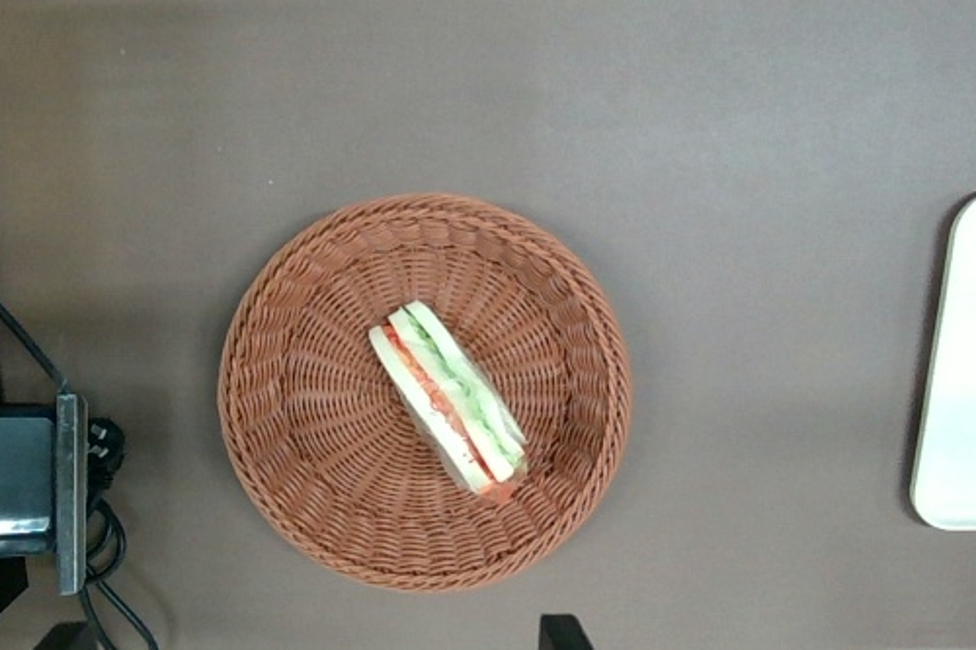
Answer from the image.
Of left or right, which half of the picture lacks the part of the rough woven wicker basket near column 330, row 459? Right.
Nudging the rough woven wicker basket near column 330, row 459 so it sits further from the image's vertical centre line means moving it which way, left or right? Left.
